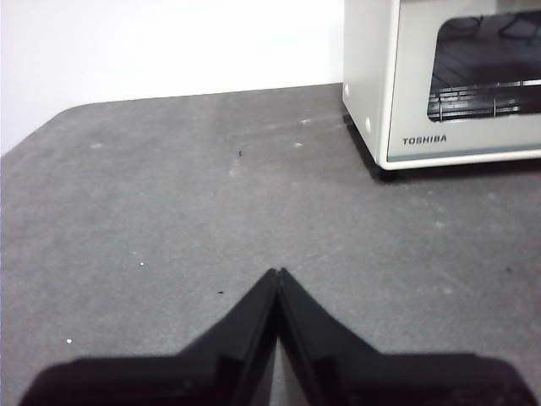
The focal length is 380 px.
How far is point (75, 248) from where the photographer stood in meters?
0.345

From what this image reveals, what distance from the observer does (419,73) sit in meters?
0.331

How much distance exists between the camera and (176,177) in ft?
1.462

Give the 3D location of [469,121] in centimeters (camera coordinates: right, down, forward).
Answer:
(17.7, -7.6, 35.5)

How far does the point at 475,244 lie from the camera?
0.311 m

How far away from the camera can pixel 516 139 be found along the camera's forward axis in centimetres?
36.6

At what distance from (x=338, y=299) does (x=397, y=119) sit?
7.11 inches

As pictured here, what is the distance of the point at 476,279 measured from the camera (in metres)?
0.279

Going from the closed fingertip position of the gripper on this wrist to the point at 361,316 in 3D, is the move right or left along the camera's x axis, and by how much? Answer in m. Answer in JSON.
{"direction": "right", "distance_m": 0.056}

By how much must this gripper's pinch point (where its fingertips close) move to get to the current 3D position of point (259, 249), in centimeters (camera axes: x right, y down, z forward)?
(-1.5, 0.9, 20.2)

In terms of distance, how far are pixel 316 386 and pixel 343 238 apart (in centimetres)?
26.7

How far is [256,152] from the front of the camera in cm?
48.6

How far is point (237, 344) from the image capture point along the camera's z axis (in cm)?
8.2

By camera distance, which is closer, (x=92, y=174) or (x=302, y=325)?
(x=302, y=325)

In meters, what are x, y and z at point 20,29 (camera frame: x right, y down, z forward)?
(-0.427, -0.291, 0.639)

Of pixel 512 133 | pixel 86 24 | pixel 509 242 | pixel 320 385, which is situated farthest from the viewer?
pixel 86 24

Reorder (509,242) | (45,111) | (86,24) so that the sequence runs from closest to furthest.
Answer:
(509,242)
(86,24)
(45,111)

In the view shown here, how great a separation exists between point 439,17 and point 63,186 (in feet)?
1.378

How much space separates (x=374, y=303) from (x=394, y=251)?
0.196 ft

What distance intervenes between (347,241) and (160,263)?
6.23 inches

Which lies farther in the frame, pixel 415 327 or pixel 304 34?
pixel 304 34

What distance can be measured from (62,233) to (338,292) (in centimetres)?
26.6

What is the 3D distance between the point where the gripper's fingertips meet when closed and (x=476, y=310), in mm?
191

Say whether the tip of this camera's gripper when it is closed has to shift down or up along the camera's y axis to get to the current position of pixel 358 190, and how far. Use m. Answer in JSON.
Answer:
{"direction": "up", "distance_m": 0.043}

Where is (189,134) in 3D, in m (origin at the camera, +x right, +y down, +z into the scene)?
(-0.126, -0.100, 0.554)

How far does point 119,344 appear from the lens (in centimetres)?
25.4

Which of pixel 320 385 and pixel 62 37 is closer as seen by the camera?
pixel 320 385
